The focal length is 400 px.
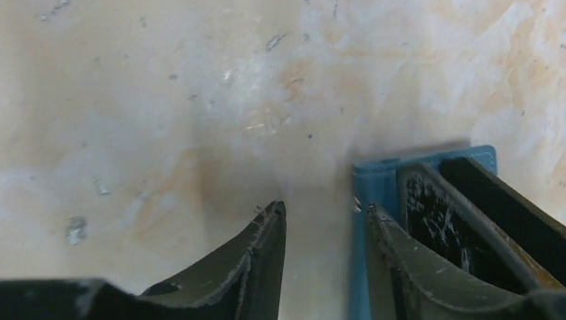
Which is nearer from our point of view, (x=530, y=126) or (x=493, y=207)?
(x=493, y=207)

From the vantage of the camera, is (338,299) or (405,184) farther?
(338,299)

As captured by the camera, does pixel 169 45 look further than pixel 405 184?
No

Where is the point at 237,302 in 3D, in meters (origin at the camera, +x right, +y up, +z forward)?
(-0.008, -0.027, 0.076)

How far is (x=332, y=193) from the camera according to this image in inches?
6.41

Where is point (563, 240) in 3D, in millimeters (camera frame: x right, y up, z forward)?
(97, -28, 130)

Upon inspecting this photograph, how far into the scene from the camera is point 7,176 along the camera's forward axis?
0.12 metres

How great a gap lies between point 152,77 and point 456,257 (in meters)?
0.11

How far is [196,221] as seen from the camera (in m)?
0.14

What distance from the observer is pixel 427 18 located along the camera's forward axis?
162 mm

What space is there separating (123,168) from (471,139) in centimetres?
15.3

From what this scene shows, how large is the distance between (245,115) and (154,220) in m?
0.05

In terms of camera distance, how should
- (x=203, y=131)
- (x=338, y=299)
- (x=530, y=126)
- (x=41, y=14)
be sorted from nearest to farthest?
(x=41, y=14), (x=203, y=131), (x=338, y=299), (x=530, y=126)

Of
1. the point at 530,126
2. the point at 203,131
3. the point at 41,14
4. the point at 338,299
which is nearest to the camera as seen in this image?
the point at 41,14

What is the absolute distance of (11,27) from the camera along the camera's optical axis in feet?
0.36

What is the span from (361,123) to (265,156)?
4.2cm

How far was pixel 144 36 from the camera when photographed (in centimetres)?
12.4

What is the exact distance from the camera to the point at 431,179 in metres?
0.14

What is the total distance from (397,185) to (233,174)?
0.06 meters

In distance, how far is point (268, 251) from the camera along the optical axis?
110 millimetres

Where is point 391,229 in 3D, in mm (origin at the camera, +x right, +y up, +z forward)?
(32, -21, 116)

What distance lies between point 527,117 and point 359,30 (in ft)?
0.38

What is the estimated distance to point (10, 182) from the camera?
11.9 centimetres
